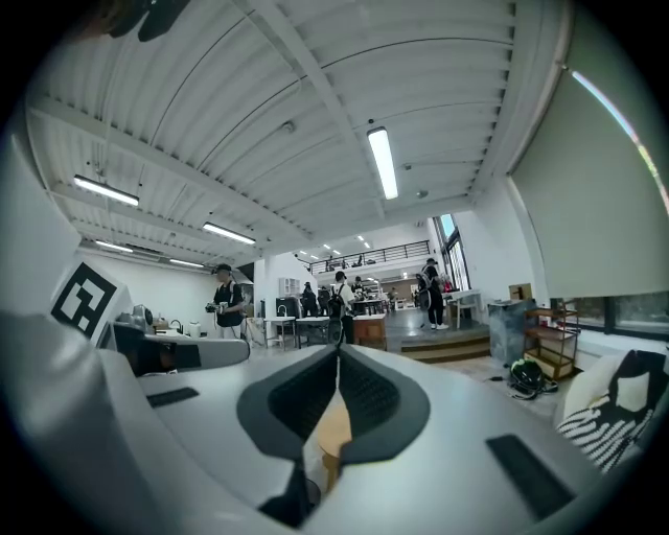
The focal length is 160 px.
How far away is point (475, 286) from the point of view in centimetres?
311.9

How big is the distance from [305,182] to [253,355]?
139.56 inches

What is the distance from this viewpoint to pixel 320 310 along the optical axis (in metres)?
4.211

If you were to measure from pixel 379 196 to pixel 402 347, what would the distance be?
2615mm

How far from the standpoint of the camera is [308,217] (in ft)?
10.386

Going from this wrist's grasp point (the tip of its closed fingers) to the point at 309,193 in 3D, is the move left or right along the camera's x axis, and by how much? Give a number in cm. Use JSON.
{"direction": "left", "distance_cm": 46.0}

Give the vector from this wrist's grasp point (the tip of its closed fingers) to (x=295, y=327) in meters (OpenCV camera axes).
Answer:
(-1.085, 1.442, 3.682)

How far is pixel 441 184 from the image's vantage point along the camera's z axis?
7.484 ft

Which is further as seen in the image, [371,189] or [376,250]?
[376,250]

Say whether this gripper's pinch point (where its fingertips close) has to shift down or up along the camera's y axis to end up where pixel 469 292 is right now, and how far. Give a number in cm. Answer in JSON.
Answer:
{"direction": "down", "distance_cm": 40.7}

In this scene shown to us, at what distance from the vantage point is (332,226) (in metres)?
3.590

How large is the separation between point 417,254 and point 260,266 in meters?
5.107

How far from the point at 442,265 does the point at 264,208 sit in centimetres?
535.5

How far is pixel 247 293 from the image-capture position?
525.1 cm

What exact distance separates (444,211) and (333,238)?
247.3cm

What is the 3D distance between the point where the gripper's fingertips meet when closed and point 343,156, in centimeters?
220.3

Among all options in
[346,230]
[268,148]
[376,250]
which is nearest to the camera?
[268,148]

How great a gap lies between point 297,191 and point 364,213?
4.755 ft

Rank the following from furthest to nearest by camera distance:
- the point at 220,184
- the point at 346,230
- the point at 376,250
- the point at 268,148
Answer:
1. the point at 376,250
2. the point at 346,230
3. the point at 220,184
4. the point at 268,148

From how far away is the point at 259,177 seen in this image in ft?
6.232

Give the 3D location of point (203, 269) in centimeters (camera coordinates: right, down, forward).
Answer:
(-471.7, 2.0, 454.3)

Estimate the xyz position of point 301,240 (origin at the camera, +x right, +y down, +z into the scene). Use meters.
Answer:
(-0.956, -0.715, 4.000)

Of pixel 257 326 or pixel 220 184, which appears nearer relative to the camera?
pixel 220 184

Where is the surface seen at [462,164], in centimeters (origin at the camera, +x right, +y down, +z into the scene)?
(188.2, -158.1, 177.8)

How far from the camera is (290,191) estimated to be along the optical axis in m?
2.319

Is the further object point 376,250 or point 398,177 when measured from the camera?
point 376,250

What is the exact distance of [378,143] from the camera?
128.1cm
